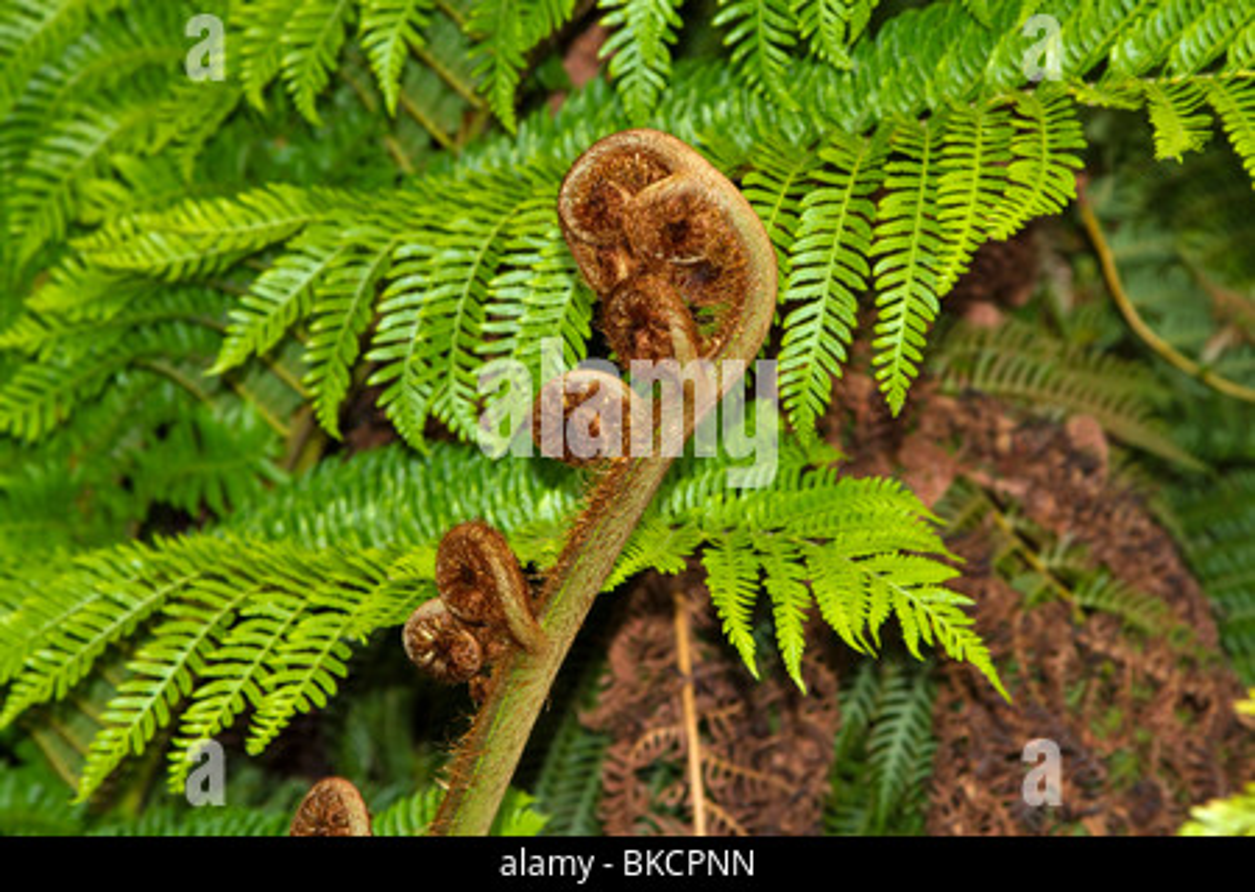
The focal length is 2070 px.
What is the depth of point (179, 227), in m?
1.285
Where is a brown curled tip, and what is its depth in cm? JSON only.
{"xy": [667, 243], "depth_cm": 91.8}
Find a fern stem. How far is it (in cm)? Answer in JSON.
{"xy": [603, 511], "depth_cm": 94.7}
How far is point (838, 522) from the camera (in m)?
1.146
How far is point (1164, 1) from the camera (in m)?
1.118
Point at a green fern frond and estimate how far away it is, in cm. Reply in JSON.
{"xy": [907, 257], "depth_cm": 108.5}
